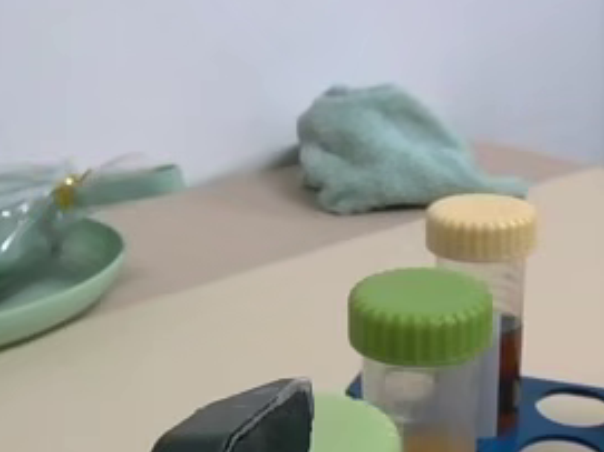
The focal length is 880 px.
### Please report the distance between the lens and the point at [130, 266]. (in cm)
around 57.8 cm

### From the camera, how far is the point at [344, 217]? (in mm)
around 675 mm

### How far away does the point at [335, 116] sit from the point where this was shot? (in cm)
around 69.6 cm

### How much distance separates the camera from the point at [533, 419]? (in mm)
around 285 mm

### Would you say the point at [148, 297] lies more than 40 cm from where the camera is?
yes

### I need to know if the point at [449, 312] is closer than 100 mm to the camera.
no

